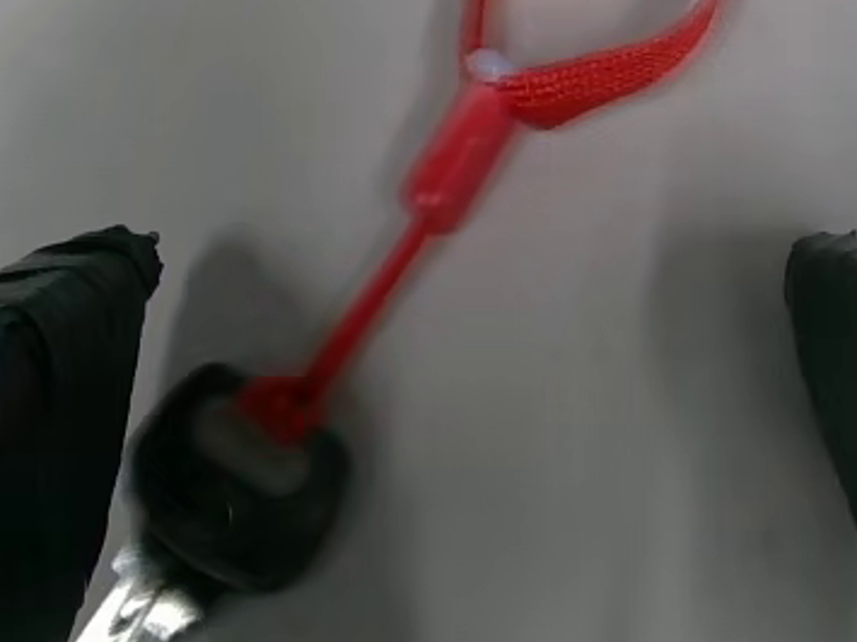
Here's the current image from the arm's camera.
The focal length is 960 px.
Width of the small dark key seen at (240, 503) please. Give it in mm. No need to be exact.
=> About 15 millimetres
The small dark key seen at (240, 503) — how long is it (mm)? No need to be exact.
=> About 22 millimetres
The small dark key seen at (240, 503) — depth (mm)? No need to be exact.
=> About 98 millimetres
